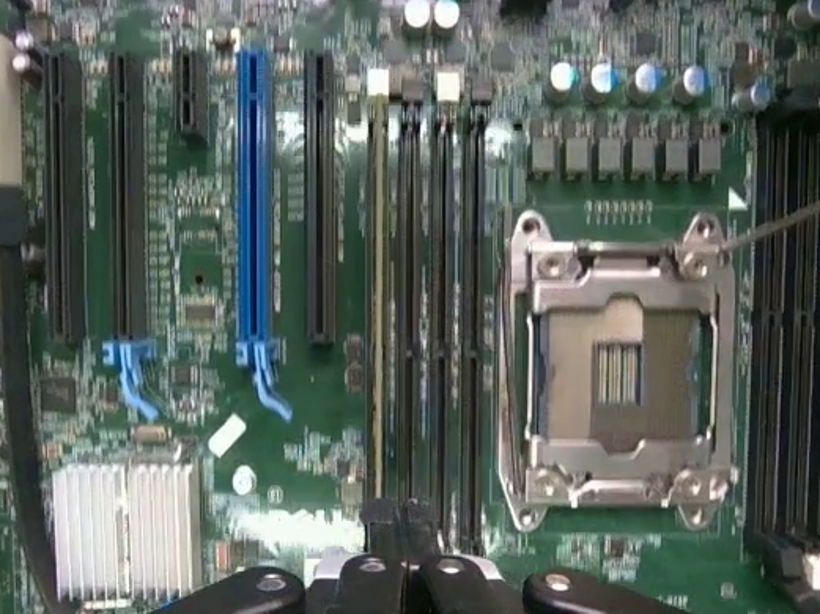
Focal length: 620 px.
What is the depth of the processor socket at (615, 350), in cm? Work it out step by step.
Physical size ≈ 8.4 cm
Edges: (615, 242), (617, 505)
Size in the image = √((617 − 615)² + (505 − 242)²) = 263 px
Depth = focal length × physical size ÷ size in the image = 620 × 8.4 ÷ 263 = 19.8 cm
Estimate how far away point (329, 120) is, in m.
0.192
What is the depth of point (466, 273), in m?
0.199
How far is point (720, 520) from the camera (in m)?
0.203
